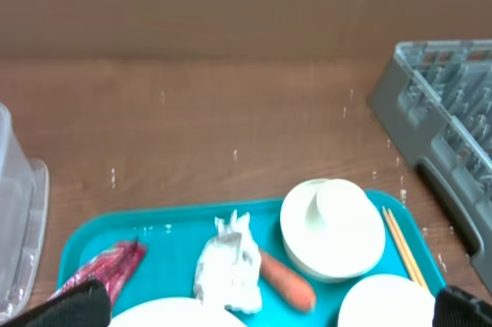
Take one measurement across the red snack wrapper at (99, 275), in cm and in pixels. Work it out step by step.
Real span ≈ 4.4 cm
Edges: (87, 263), (118, 294)
Span in the image = √((118 - 87)² + (294 - 263)²) = 44 px
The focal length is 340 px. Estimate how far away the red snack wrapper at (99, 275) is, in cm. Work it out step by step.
Distance from the camera = focal length · real span / span in the image = 340 · 4.4 / 44 = 34.0 cm
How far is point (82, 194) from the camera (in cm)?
40.7
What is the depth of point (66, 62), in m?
0.540
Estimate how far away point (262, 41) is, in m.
0.599
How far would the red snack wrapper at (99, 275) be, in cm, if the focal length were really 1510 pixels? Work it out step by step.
Distance from the camera = focal length · real span / span in the image = 1510 · 4.4 / 44 = 151.0 cm
